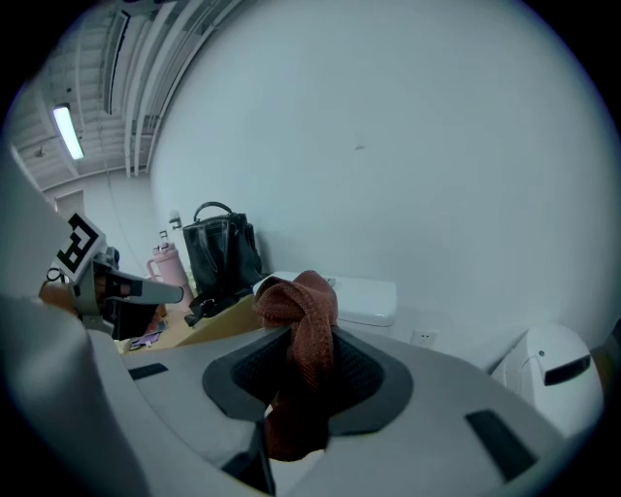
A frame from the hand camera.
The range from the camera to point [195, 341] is 31.5 cm.
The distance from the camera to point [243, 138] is 51.8 cm.
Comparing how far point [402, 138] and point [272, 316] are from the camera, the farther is point [402, 138].
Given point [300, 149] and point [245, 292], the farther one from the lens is point [245, 292].
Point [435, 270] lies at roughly 32.4 cm from the camera.
